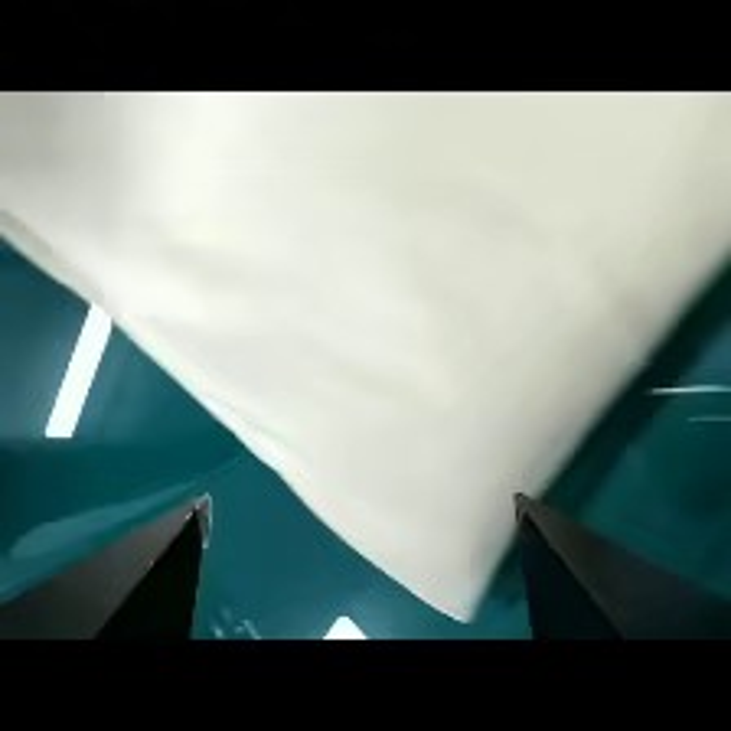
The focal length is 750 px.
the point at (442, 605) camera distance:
23.2 cm
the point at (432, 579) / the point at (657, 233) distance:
11.7 cm
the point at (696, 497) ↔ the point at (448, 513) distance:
6.7 cm
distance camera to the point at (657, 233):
18.0 cm
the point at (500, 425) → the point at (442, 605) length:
6.2 cm
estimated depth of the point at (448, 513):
22.3 cm
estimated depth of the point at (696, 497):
18.6 cm
